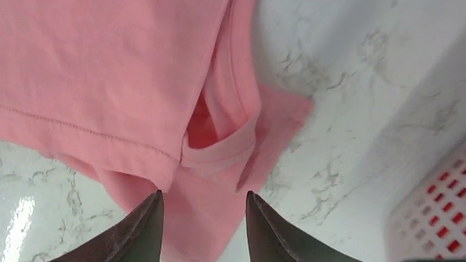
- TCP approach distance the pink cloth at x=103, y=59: 9cm.
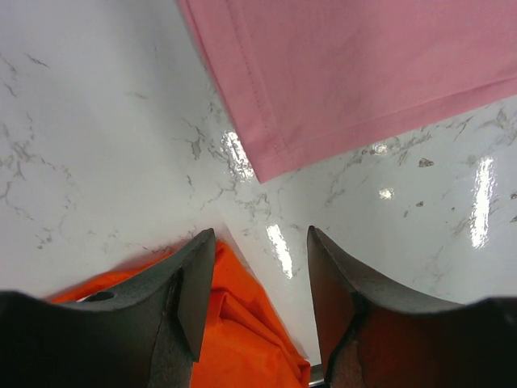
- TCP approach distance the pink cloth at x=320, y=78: 7cm.
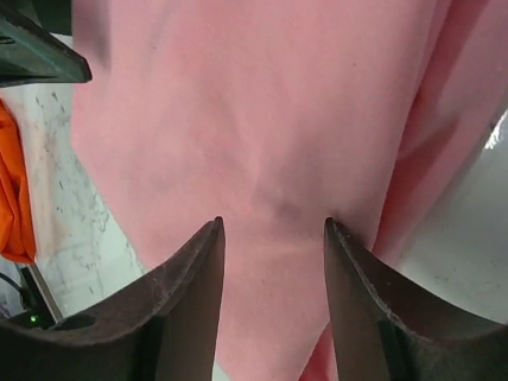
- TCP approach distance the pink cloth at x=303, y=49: 4cm.
